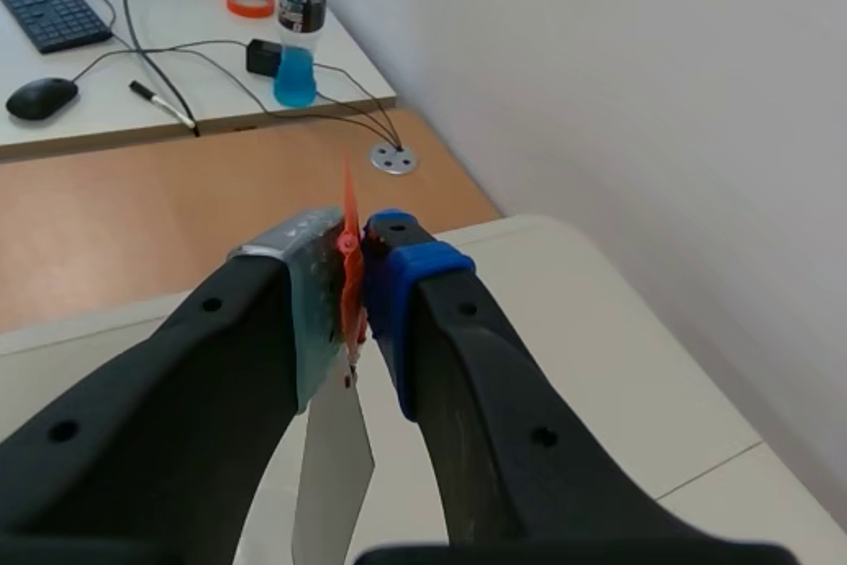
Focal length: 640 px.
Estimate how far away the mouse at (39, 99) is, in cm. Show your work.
Actual size ≈ 9.8 cm
Edges: (9, 112), (76, 85)
Size in pixels = √((76 - 9)² + (112 - 85)²) = 72 px
Depth = focal length × actual size / size in pixels = 640 × 9.8 / 72 = 87.1 cm
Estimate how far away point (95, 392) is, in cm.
6.9
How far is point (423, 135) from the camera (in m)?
1.076
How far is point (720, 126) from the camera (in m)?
0.622
